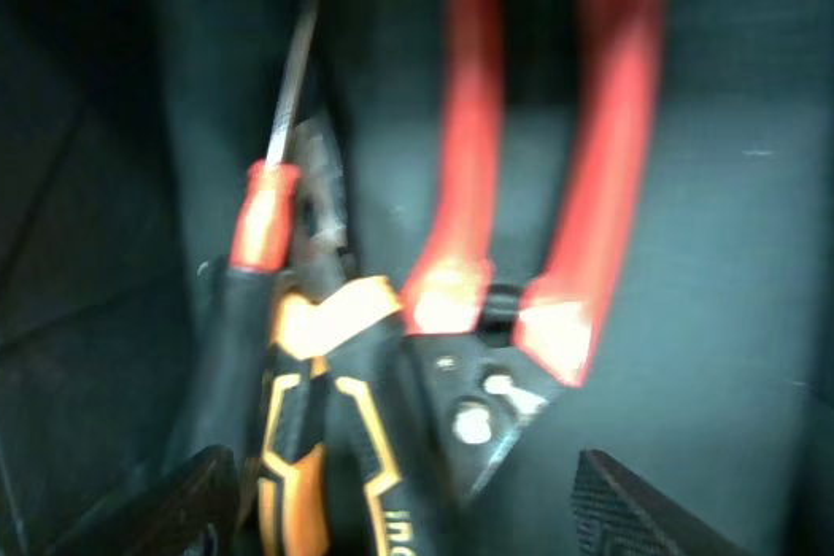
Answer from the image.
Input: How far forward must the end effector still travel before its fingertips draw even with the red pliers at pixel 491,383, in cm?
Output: Roughly 4.1 cm.
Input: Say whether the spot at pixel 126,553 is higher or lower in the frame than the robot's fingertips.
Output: The spot at pixel 126,553 is lower in the frame.
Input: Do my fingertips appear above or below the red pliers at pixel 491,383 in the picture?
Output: The fingertips appear below the red pliers at pixel 491,383 in the picture.
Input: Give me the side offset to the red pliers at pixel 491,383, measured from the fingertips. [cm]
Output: 2.2 cm to the right or so.
